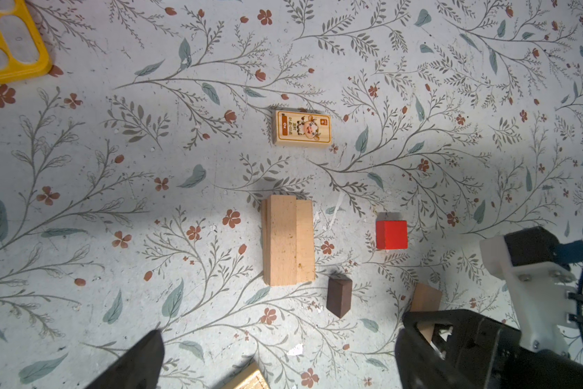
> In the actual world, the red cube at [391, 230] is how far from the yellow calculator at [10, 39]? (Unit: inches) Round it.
14 inches.
